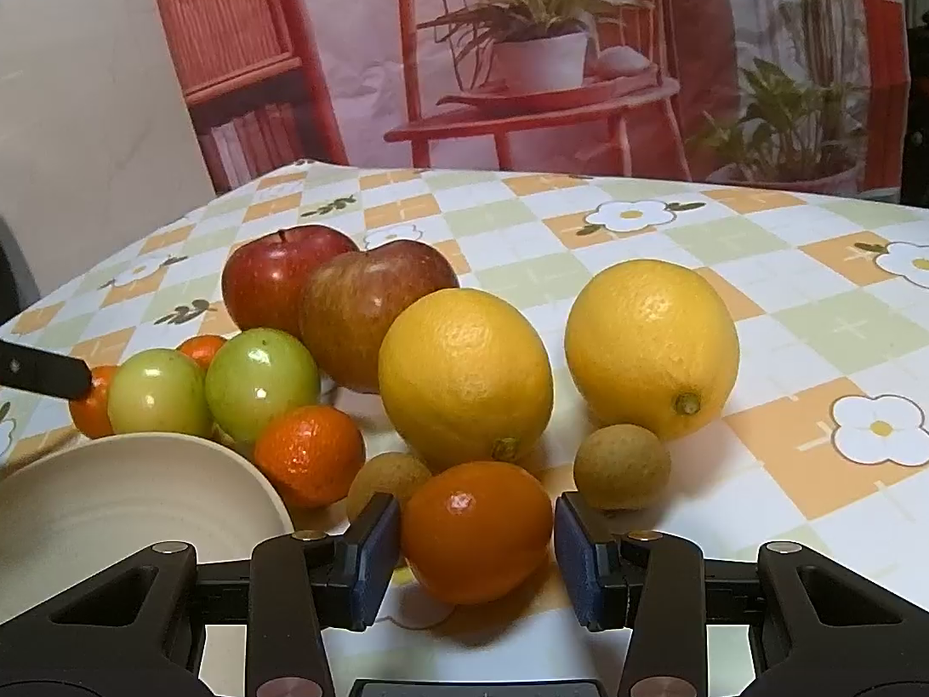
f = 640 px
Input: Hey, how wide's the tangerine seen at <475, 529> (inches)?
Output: 1.4 in
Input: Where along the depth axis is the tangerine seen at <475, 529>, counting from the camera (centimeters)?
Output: 13.3 cm
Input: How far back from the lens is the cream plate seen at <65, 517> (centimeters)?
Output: 21.0 cm
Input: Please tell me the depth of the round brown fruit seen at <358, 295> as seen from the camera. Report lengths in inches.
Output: 9.1 in
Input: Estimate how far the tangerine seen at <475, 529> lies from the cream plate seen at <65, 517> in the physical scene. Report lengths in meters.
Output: 0.184 m
